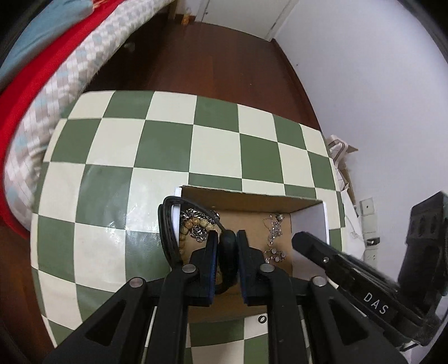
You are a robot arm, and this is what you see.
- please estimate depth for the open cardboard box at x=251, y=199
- 17.9cm
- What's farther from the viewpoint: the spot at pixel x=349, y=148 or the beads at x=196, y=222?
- The spot at pixel x=349, y=148
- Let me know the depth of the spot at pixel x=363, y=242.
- 57.1cm
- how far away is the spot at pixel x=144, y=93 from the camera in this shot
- 22.9cm
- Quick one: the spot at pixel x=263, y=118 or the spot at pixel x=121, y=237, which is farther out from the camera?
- The spot at pixel x=263, y=118
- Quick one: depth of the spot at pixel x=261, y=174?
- 25.4cm
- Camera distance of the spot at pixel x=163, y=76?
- 77.9cm
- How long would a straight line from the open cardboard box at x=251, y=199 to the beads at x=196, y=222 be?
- 6.6cm
